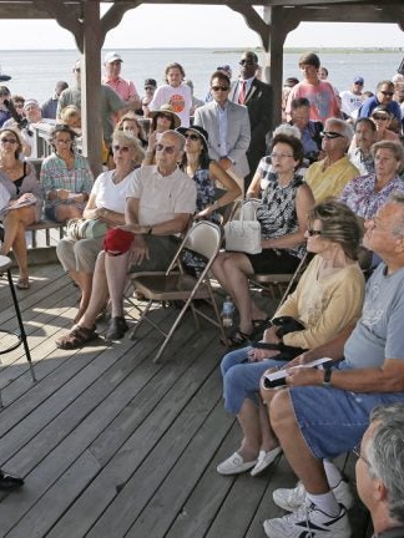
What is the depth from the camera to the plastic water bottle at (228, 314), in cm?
518.0
